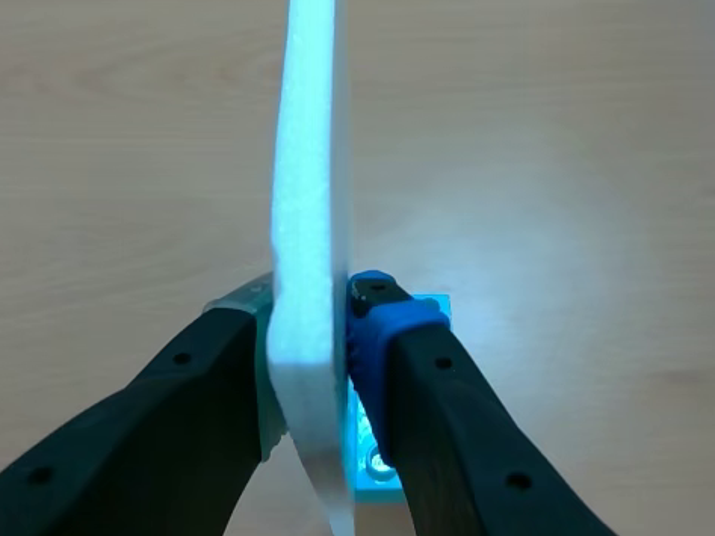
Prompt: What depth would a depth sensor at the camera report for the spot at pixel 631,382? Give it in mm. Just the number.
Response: 219

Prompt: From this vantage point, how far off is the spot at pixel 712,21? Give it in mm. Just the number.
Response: 310

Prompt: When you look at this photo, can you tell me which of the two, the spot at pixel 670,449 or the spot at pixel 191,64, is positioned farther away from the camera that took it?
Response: spot at pixel 191,64

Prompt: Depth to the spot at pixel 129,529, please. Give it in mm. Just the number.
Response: 70

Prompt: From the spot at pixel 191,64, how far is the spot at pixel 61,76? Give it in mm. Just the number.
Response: 66

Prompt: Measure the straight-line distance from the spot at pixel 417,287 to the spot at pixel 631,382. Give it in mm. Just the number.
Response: 90

